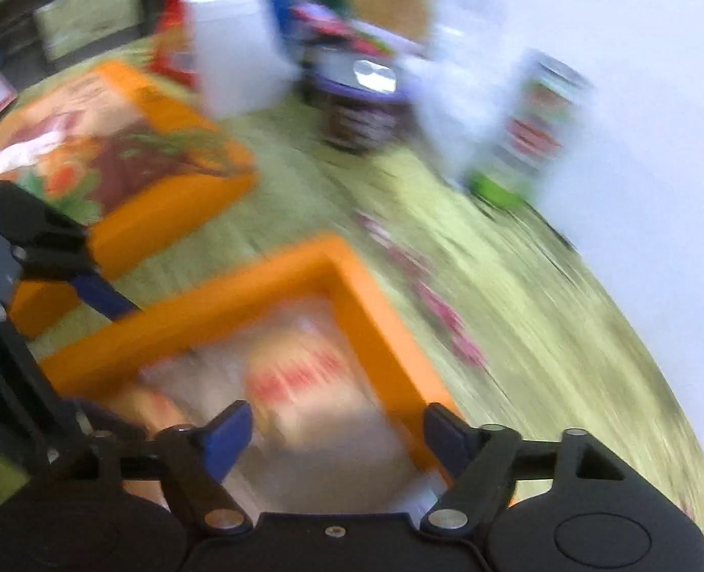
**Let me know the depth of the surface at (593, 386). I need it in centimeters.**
About 27.9 centimeters

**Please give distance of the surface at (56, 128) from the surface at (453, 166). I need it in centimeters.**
About 45.2 centimeters

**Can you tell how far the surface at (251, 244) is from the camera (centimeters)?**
About 30.5 centimeters

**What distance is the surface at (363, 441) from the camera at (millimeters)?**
About 207 millimeters

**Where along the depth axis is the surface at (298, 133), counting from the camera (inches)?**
About 15.4 inches

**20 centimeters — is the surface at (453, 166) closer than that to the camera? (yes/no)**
No

